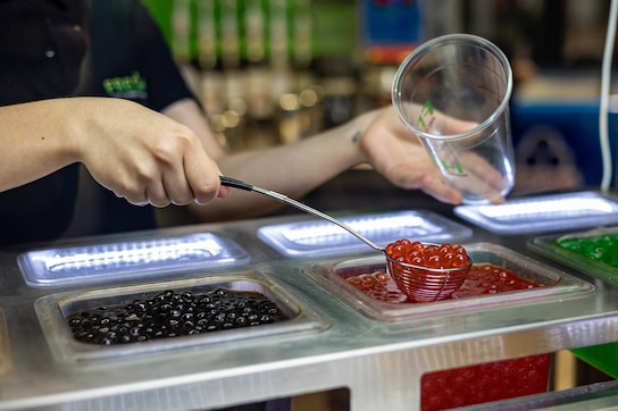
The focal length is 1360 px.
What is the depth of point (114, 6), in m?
1.282
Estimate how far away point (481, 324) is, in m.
0.885
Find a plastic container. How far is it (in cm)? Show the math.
Pixel: (131, 294)
Endpoints: (42, 326), (322, 317)
Size in the image = √((322 − 42)² + (326 − 317)²) = 280 px
Real size ≈ 18.6 cm
Depth = focal length × real size / size in the image = 1360 × 18.6 / 280 = 90.3 cm
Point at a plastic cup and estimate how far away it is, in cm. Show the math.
Pixel: (460, 111)
Endpoints: (435, 39), (494, 202)
Size in the image = √((494 − 435)² + (202 − 39)²) = 173 px
Real size ≈ 13.3 cm
Depth = focal length × real size / size in the image = 1360 × 13.3 / 173 = 104.6 cm
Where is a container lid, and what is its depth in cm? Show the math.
Pixel: (128, 259)
Endpoints: (19, 268), (244, 250)
Size in the image = √((244 − 19)² + (268 − 250)²) = 226 px
Real size ≈ 17.4 cm
Depth = focal length × real size / size in the image = 1360 × 17.4 / 226 = 104.7 cm
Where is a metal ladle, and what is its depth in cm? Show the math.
Pixel: (397, 269)
Endpoints: (222, 176), (453, 292)
Size in the image = √((453 − 222)² + (292 − 176)²) = 258 px
Real size ≈ 17.8 cm
Depth = focal length × real size / size in the image = 1360 × 17.8 / 258 = 93.8 cm
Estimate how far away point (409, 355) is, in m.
0.853
